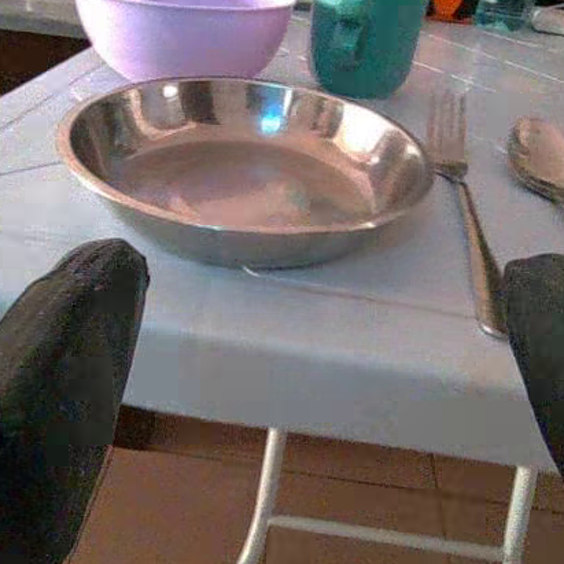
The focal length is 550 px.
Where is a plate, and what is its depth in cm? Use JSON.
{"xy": [242, 166], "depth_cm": 26.9}
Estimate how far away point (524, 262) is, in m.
0.097
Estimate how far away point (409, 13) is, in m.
0.365
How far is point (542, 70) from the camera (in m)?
0.524
